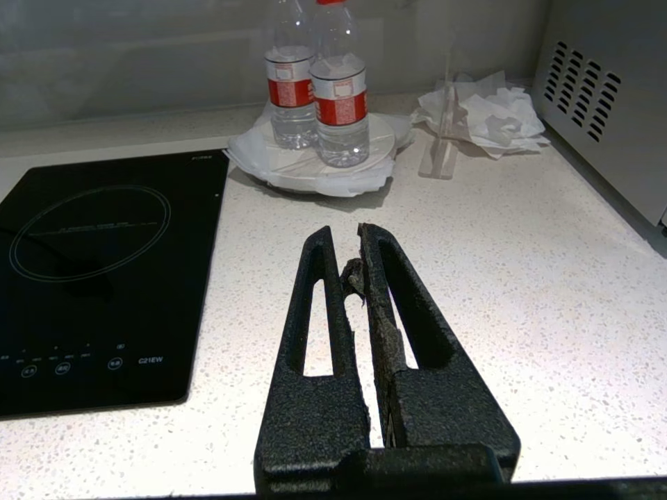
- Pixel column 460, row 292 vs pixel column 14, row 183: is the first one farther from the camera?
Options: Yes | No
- No
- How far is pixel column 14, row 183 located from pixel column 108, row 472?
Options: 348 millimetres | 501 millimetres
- 501 millimetres
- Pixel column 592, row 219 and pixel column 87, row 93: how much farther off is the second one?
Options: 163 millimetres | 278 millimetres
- 163 millimetres
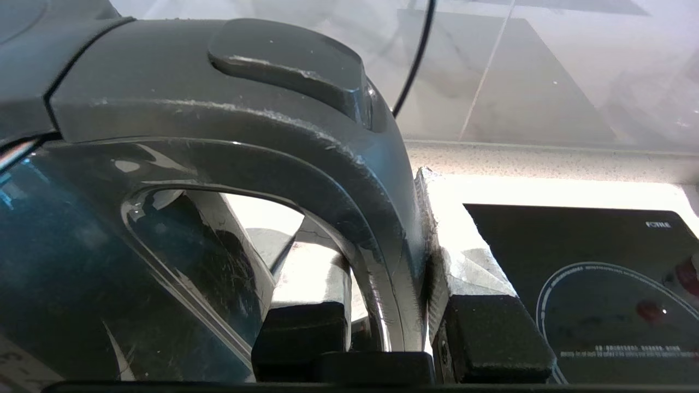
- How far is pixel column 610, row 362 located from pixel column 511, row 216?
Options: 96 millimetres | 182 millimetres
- 182 millimetres
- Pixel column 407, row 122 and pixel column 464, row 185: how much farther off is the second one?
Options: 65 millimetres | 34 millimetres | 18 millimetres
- 65 millimetres
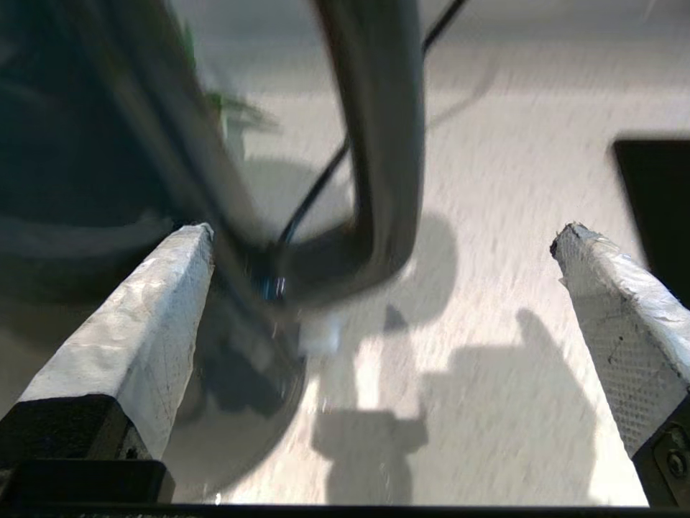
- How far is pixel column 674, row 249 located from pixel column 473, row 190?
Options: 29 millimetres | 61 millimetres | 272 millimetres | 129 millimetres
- 129 millimetres
